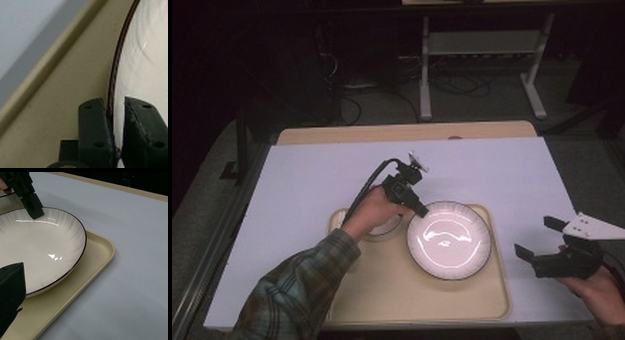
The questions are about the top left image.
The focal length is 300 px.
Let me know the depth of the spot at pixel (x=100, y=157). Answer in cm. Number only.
7.6
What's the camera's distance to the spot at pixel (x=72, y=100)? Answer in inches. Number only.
5.3
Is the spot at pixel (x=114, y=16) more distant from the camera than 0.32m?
nope
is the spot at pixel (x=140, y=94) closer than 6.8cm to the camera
nope
